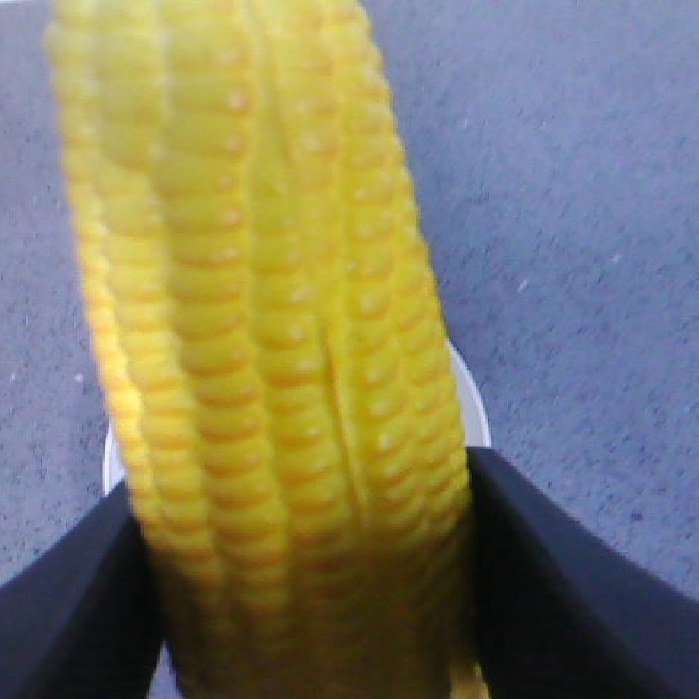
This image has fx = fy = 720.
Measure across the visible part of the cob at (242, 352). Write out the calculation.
Physical span ≈ 4.4 cm
Opposite edges: (103, 378), (439, 316)
Apparent span = sqrt((439 - 103)^2 + (378 - 316)^2) = 342 px
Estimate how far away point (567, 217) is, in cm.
41.4
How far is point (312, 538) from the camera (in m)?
0.090
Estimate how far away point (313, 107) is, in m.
0.082
